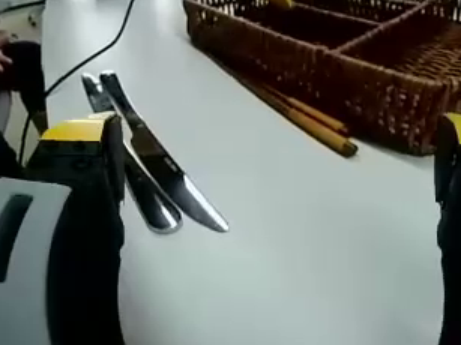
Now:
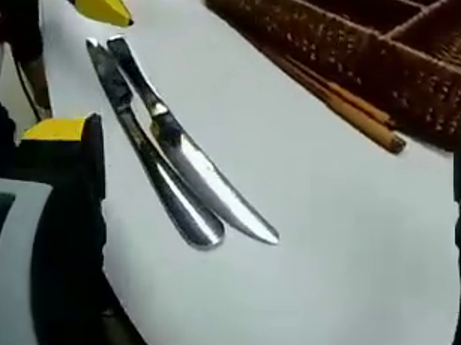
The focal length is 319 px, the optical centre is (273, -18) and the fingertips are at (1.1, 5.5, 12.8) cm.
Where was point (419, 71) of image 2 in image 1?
[364, 78]
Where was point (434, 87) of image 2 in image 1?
[380, 92]
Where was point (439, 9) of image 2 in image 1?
[397, 24]
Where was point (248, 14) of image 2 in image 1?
[223, 45]
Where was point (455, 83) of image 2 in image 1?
[396, 85]
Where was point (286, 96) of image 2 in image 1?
[252, 114]
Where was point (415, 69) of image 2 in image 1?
[360, 78]
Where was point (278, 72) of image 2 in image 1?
[247, 94]
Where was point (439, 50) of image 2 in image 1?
[402, 63]
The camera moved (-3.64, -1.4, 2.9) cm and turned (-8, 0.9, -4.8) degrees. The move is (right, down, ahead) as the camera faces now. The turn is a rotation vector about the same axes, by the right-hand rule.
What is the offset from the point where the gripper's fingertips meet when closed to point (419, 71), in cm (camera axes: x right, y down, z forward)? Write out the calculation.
Same point in image 1: (364, 78)
Lens distortion: too large to triangulate
Depth ≈ 17.0 cm
Right of the camera ≈ 8.7 cm
Down from the camera ≈ 5.3 cm
From the fingertips = (right, down, depth) − fingertips = (8.7, 5.3, 17.0) − (1.1, 5.5, 12.8) = (7.6, -0.2, 4.2) cm
If I closed now, would that point be between the fingertips? no
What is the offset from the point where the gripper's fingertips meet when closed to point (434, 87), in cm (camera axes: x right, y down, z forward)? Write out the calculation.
Same point in image 1: (380, 92)
Lens distortion: too large to triangulate
Depth ≈ 16.3 cm
Right of the camera ≈ 9.5 cm
Down from the camera ≈ 6.3 cm
From the fingertips = (right, down, depth) − fingertips = (9.5, 6.3, 16.3) − (1.1, 5.5, 12.8) = (8.4, 0.8, 3.5) cm
If I closed now, would that point be between the fingertips? no
